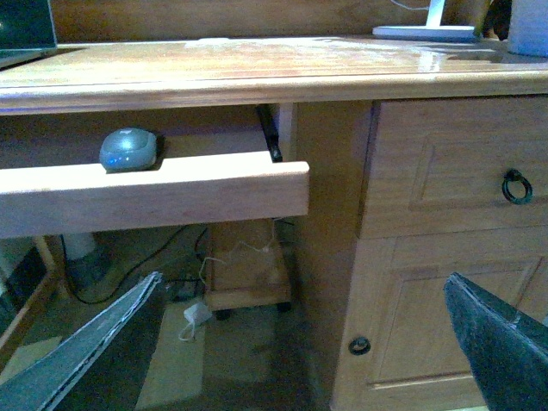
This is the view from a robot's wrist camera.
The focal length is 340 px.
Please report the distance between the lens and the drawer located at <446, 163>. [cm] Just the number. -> 42.8
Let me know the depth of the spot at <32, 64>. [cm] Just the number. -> 46.8
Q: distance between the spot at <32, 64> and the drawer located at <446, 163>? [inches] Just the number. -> 22.3
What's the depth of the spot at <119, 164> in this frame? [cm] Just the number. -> 31.8
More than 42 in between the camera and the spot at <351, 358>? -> no
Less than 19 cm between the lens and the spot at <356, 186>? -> no
